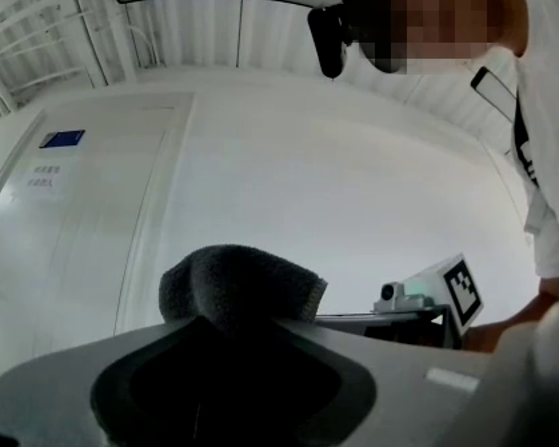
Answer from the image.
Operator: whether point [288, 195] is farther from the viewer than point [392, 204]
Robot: No.
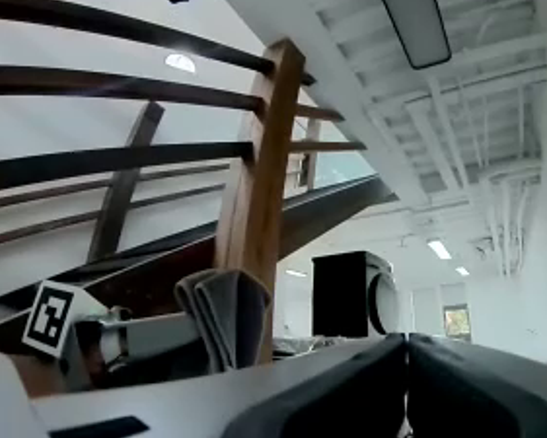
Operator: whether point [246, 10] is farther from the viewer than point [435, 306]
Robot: No.
